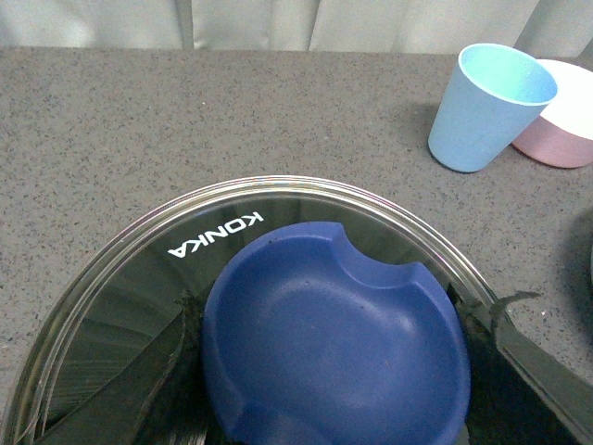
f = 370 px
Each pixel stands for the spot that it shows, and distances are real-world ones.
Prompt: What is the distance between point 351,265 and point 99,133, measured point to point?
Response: 28.3 centimetres

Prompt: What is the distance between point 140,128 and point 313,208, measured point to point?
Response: 21.7 centimetres

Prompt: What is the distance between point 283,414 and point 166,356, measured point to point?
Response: 2.6 centimetres

